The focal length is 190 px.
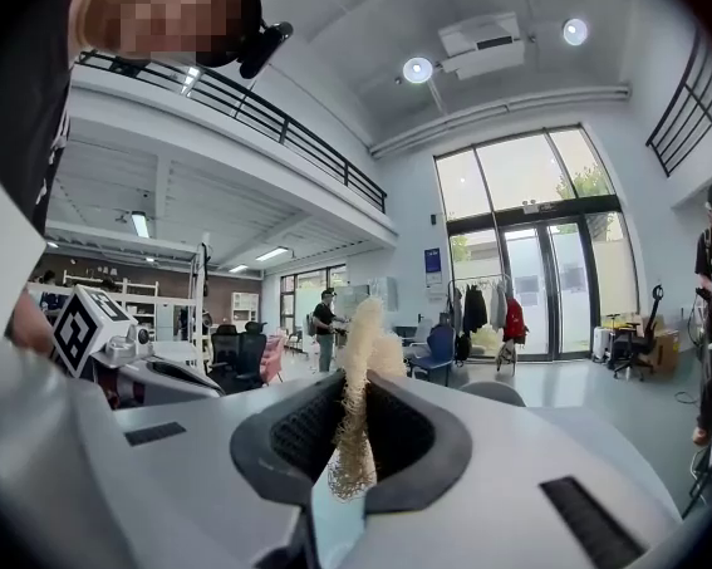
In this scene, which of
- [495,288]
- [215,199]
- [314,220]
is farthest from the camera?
[314,220]

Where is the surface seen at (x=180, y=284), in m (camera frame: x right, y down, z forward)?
(-4.799, 0.037, 4.085)

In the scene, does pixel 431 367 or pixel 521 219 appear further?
pixel 521 219

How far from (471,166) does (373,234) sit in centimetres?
267.8

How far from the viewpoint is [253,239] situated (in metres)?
3.66

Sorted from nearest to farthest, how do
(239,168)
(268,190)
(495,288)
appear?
1. (239,168)
2. (268,190)
3. (495,288)

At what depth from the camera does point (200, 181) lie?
5.927 ft

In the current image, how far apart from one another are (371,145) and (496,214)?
3.22 meters

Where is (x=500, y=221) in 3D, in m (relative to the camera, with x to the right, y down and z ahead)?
(2.668, -1.143, 2.894)

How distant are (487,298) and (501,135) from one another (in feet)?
11.25

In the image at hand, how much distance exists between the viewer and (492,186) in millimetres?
2982

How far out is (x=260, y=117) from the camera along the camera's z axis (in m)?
1.81

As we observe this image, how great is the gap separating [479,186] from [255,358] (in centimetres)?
475.5

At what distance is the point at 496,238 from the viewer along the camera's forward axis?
2.94 meters

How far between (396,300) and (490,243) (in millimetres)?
2119

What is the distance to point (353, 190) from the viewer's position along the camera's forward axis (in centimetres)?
330.7

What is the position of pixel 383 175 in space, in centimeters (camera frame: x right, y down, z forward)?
(67.4, -265.8, 418.1)

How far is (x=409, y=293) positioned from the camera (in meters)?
3.60

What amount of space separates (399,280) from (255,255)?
137.14 inches

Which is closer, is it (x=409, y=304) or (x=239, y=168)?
(x=239, y=168)

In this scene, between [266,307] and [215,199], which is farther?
[266,307]

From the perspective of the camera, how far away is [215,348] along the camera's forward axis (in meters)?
2.34

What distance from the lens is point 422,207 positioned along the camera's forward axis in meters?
3.60
